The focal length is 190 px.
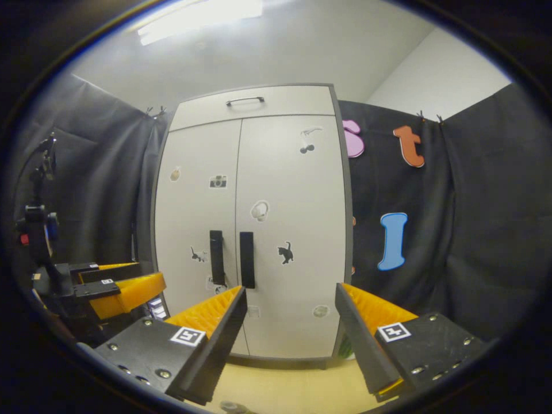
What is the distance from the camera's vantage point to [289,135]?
0.452 metres

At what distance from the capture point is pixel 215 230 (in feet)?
1.350

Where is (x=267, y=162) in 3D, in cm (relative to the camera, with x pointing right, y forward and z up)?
(-2.3, 44.9, 12.6)

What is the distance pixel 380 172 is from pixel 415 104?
1.026 meters

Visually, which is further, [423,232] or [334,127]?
[423,232]

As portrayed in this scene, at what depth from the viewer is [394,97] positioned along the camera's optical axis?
49.20 inches

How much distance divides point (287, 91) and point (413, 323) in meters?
0.634

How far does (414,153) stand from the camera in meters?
0.750

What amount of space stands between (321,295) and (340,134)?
47.2 cm

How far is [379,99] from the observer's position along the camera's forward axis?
1526 millimetres

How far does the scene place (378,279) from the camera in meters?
0.727

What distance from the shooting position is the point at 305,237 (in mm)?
417

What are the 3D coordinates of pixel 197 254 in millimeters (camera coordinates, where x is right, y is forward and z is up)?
(-208, 441, -139)

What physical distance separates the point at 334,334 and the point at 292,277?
0.244 m

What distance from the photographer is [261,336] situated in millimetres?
396

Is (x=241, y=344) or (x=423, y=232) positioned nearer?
(x=241, y=344)

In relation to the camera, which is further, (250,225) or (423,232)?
(423,232)

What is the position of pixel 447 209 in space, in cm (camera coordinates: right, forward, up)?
(93.5, 69.3, -0.4)

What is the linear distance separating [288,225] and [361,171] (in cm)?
54.7

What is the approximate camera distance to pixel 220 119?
478 millimetres

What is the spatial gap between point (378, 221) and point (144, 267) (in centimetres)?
121.5
